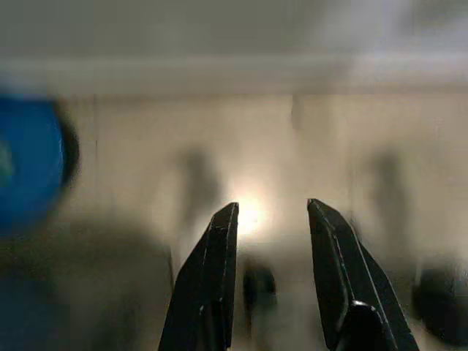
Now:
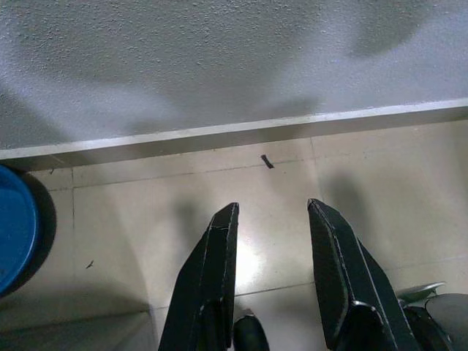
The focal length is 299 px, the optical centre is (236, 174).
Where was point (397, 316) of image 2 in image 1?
on the gripper
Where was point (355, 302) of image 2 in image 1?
on the gripper
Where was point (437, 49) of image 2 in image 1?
out of view
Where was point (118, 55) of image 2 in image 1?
out of view
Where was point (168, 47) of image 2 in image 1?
out of view
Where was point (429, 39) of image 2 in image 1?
out of view
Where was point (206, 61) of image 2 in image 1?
out of view
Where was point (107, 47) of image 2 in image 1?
out of view
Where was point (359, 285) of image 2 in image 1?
on the gripper
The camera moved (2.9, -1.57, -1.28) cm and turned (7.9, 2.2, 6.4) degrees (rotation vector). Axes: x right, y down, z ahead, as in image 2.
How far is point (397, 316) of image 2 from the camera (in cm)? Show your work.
Match in image 1: it moves with the camera, so can't triangulate
Depth by eye ≈ 6.5 cm
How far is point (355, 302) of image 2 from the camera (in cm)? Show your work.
Match in image 1: it moves with the camera, so can't triangulate
Depth by eye ≈ 6.7 cm
